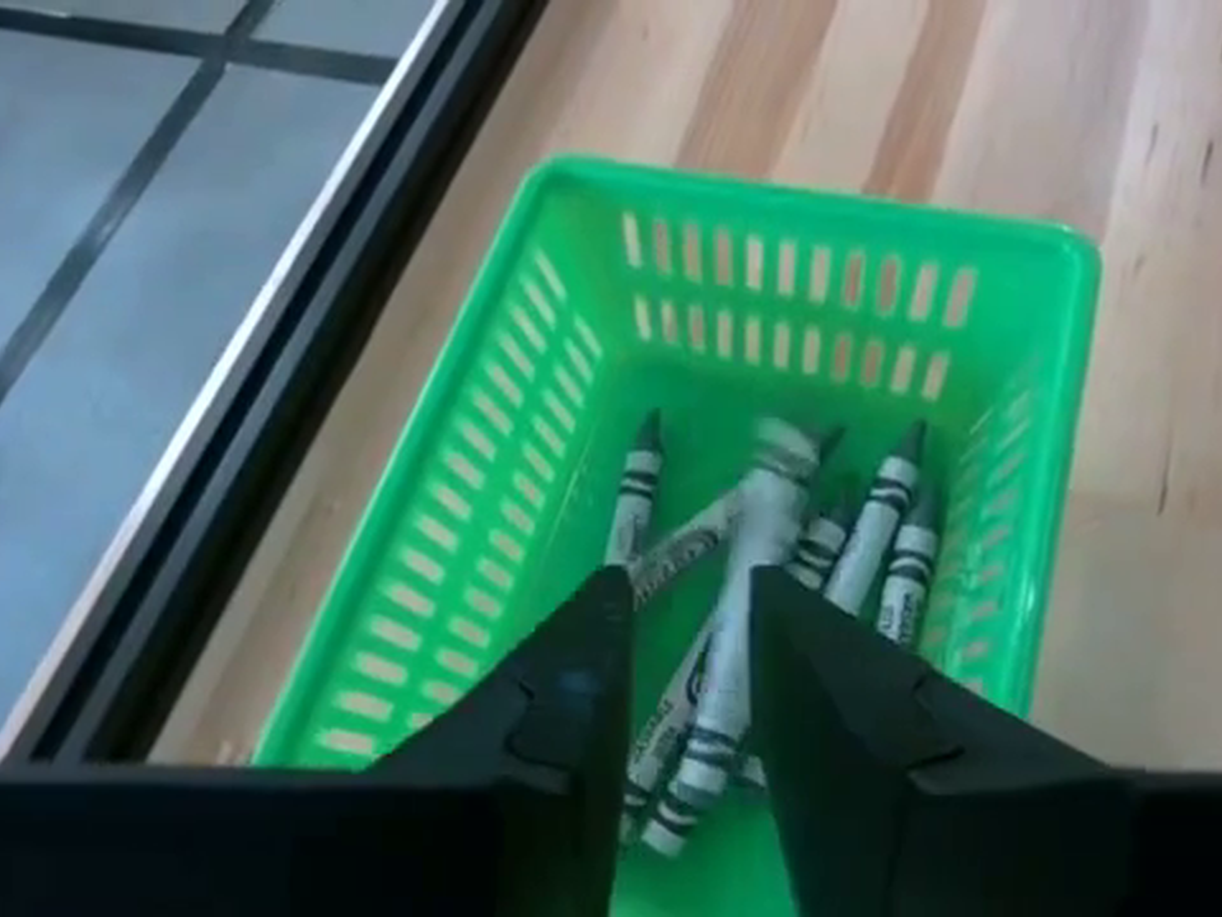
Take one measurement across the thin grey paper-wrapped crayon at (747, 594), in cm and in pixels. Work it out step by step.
Physical span ≈ 9.7 cm
Edge pixels: (674, 854), (795, 427)
Span in the image = sqrt((795 - 674)^2 + (854 - 427)^2) = 444 px
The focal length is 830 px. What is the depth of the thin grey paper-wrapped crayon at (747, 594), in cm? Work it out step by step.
Depth = focal length * physical span / span in the image = 830 * 9.7 / 444 = 18.1 cm
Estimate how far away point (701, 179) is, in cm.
16.6
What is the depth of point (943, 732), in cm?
6.3
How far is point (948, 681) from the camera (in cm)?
7.2
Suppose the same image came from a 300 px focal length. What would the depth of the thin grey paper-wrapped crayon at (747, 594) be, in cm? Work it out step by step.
Depth = focal length * physical span / span in the image = 300 * 9.7 / 444 = 6.6 cm
